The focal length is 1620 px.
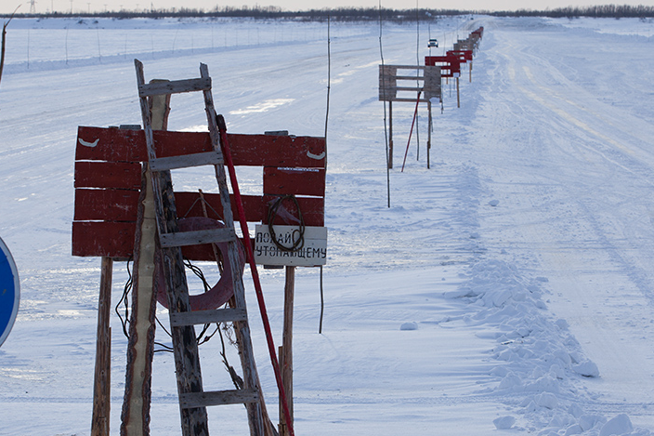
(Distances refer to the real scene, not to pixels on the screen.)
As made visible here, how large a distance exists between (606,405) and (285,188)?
326 centimetres

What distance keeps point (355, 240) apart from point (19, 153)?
37.7 ft

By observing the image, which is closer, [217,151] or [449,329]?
[217,151]

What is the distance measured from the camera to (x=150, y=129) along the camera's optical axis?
7.95 m

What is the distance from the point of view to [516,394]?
11219mm

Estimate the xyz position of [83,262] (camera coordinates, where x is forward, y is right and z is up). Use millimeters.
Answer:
(17916, -2699, -493)

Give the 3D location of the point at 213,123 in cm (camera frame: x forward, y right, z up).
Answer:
(796, -56, 47)

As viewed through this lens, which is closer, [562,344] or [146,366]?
[146,366]

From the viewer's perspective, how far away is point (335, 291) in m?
16.2

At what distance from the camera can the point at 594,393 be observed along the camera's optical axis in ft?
36.7

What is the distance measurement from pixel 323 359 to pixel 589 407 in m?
2.75

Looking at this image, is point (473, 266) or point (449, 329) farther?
point (473, 266)

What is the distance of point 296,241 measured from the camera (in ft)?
28.6

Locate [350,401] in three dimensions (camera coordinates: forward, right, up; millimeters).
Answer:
(11454, 167, -1292)

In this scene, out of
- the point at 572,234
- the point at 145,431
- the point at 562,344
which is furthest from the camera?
the point at 572,234

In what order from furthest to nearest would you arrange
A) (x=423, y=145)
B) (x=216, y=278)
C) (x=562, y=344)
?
(x=423, y=145) > (x=216, y=278) > (x=562, y=344)

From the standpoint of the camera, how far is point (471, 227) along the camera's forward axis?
21.3 metres

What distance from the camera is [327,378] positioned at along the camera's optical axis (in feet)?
40.1

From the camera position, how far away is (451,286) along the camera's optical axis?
16.1 m

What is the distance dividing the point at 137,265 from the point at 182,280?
0.25 m

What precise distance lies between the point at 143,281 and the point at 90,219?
549 millimetres

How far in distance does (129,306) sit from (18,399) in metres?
3.29

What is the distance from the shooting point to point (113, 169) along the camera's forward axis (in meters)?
8.22
